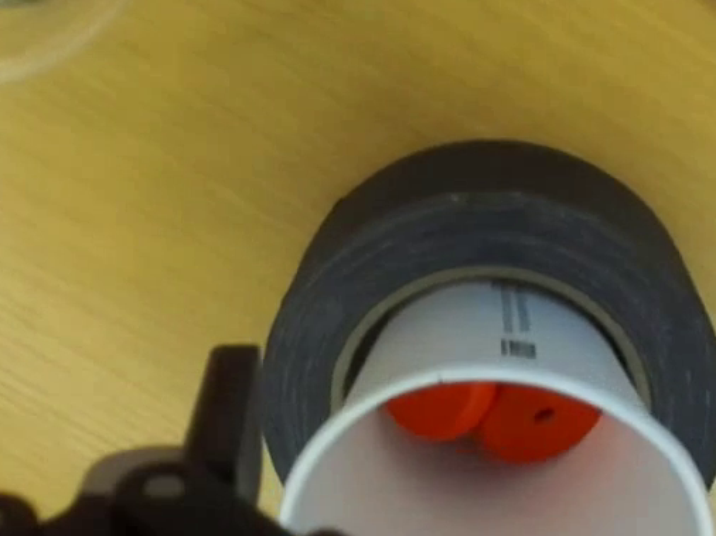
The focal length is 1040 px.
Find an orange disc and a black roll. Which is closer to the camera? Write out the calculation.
Orange disc: pixel (534, 423), depth ≈ 28.3 cm
Black roll: pixel (477, 211), depth ≈ 25.0 cm
Compare the depths: 25.0 < 28.3
Closer: black roll
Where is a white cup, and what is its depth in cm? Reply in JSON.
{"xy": [578, 529], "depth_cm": 25.7}
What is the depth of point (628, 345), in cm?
25.8
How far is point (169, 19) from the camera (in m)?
0.29
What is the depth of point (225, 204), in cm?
31.0
